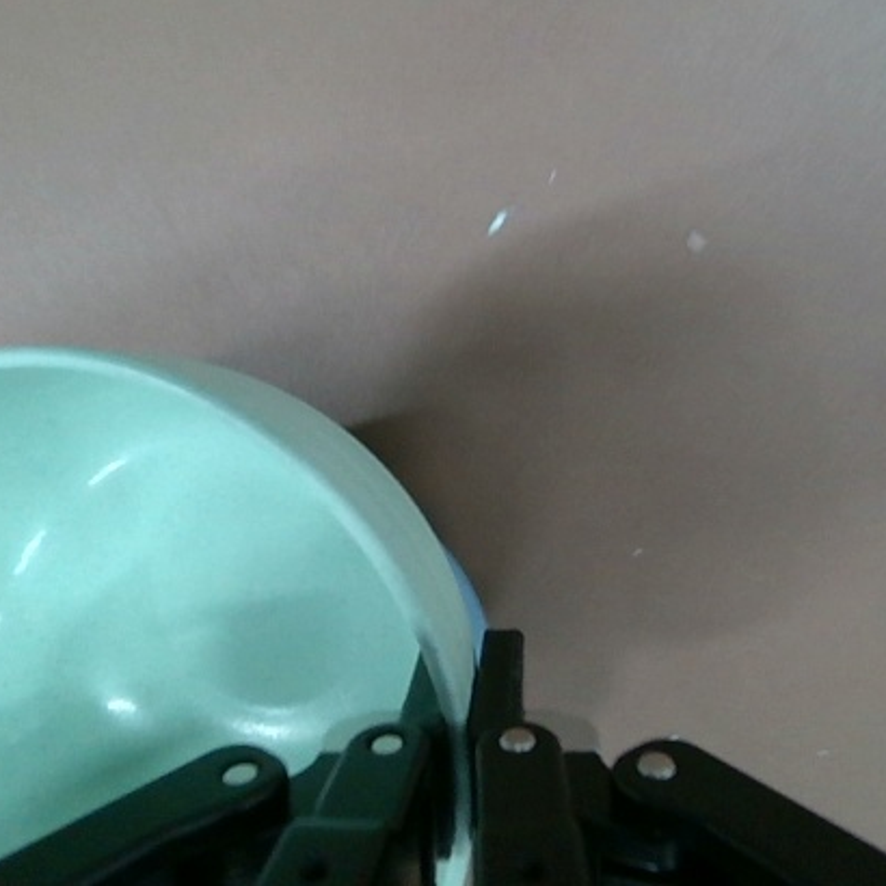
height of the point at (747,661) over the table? It's 0.0 cm up.
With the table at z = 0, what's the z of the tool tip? The tips are 10.0 cm up.
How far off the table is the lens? It's 24.1 cm up.
